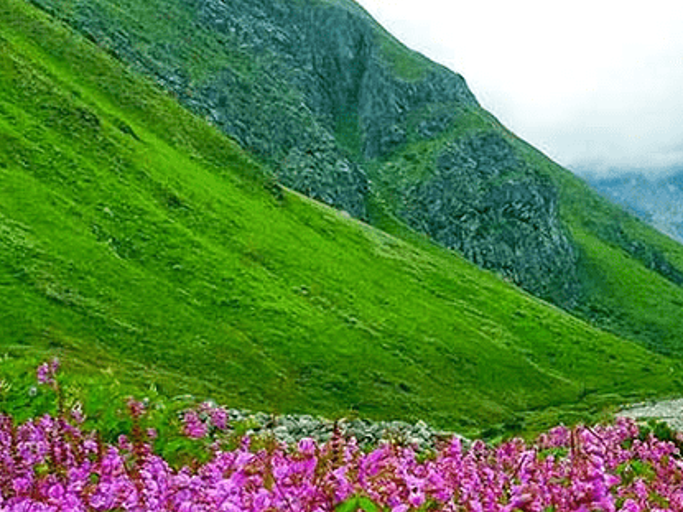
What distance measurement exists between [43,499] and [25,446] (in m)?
1.96

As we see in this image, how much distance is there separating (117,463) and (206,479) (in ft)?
3.12

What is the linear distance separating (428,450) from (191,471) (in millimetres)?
4352

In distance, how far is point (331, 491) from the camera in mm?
6686

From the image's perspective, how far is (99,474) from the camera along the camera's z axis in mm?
8111

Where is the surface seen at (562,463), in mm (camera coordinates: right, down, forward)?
(1632, 1560, 8102)

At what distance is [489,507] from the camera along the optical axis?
692cm

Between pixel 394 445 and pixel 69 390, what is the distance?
7.27 m

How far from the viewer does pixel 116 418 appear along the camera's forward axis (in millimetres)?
12800

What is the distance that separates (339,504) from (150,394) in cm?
948

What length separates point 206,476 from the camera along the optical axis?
7690 mm

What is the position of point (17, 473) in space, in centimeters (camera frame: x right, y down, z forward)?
(-198, 142, 802)

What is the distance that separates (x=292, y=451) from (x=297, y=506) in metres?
2.73

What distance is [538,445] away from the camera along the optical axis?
9.42 metres

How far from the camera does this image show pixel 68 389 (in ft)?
49.7

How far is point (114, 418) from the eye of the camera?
39.8 feet

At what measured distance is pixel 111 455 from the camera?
8634 mm

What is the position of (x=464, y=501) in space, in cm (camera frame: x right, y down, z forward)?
(79, 158, 710)
